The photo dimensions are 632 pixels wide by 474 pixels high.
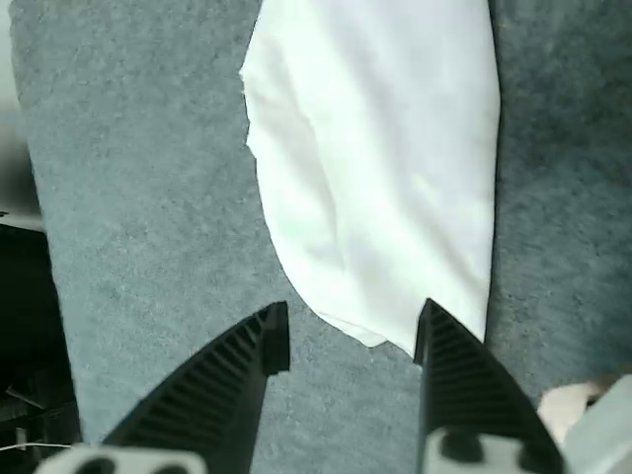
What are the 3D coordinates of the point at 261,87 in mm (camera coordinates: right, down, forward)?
(-37, -106, 315)

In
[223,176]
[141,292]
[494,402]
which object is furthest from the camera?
[141,292]

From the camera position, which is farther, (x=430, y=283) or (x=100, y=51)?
(x=100, y=51)

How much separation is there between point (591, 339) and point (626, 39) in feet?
0.44

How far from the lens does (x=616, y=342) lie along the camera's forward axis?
0.20 metres

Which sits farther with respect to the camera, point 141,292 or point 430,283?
point 141,292

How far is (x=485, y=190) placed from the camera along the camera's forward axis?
23.1 centimetres

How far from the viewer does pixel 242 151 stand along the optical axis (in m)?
0.33

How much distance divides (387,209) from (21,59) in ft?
1.64

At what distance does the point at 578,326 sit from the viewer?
20.8 centimetres

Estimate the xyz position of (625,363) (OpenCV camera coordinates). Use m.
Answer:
(0.138, 0.056, 0.197)

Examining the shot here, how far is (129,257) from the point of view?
15.93 inches

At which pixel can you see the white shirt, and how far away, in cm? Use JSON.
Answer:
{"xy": [379, 167], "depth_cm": 26.4}

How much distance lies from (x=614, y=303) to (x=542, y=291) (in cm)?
2.9

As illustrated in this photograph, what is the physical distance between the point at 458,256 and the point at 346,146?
0.10 m

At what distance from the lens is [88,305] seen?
443 mm

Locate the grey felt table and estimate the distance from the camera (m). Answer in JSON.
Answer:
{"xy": [138, 198], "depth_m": 0.396}

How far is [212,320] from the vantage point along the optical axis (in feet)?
1.13

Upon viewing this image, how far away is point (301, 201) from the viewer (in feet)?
0.97
